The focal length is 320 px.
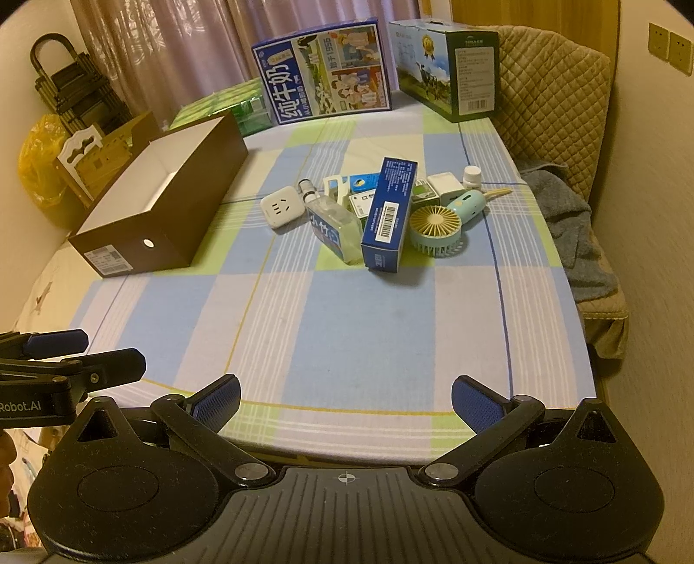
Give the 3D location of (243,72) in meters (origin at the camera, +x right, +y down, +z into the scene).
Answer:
(-0.547, -1.187, 1.340)

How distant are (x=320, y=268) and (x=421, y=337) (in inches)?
6.21

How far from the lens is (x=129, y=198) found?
56.6 cm

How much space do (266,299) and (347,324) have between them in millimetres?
113

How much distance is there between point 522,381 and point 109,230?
570mm

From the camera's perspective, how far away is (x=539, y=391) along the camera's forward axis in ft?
0.837

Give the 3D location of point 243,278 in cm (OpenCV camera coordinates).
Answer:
(-14.0, -2.7, 42.3)

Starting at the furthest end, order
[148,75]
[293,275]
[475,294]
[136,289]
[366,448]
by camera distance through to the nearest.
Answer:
[148,75] > [136,289] > [293,275] > [475,294] > [366,448]

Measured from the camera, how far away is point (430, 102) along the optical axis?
0.623 meters

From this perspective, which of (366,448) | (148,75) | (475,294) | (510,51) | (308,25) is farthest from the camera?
(148,75)

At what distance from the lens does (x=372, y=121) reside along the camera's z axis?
635 mm

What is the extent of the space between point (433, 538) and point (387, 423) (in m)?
0.246

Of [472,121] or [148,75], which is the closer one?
[472,121]

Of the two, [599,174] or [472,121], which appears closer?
[472,121]

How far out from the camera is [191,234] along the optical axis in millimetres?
459

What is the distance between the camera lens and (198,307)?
40.5cm

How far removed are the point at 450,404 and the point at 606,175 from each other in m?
0.984

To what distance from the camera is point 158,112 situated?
1.497 metres

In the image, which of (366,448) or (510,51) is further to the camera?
(510,51)

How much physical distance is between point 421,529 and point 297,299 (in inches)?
13.83

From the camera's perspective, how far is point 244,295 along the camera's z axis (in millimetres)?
404

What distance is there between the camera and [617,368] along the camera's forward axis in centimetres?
73.0

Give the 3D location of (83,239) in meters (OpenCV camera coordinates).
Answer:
(-0.444, -0.098, 0.403)
